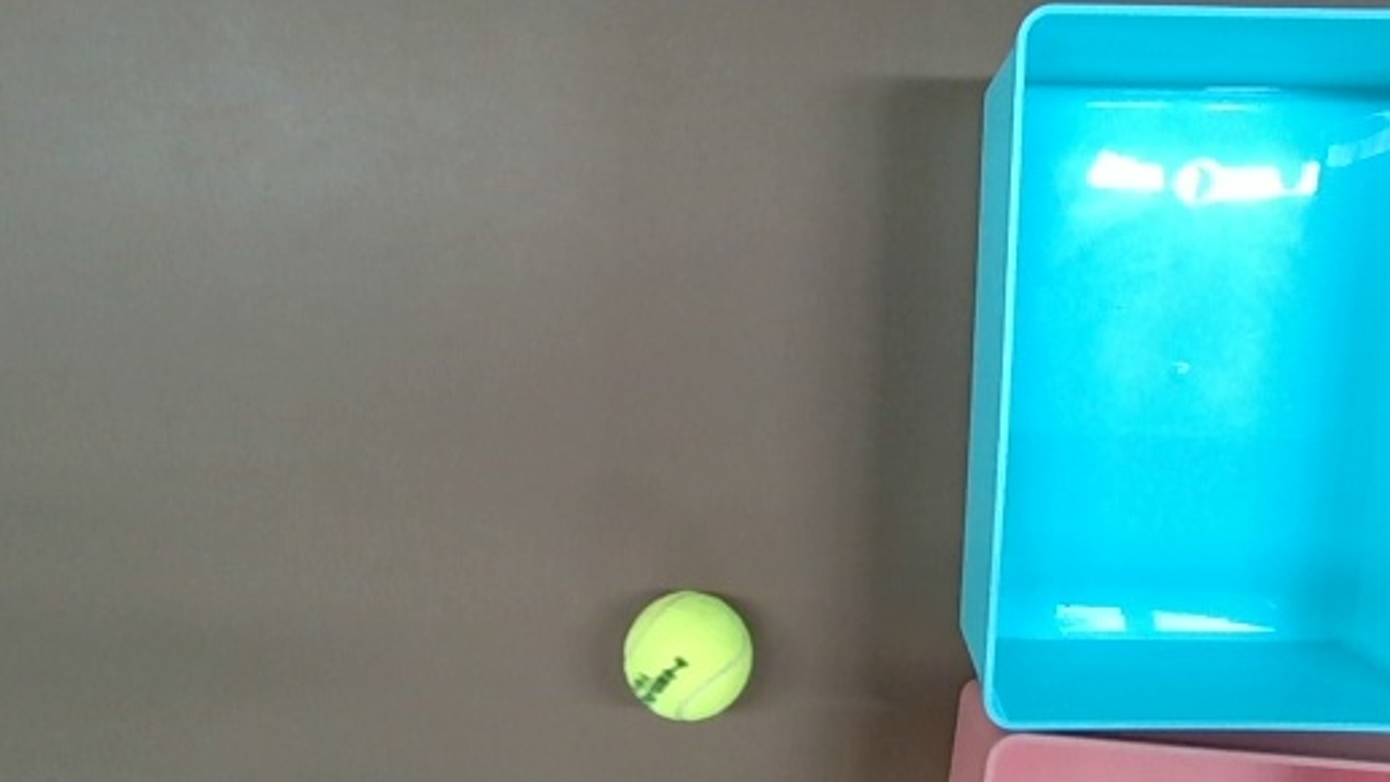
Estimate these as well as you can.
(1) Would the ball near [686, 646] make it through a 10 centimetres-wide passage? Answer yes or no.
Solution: yes
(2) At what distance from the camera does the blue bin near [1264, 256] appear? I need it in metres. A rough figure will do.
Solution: 0.52
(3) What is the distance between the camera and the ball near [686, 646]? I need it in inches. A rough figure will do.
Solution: 20
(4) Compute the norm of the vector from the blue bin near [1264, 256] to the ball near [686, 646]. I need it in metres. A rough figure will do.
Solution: 0.35
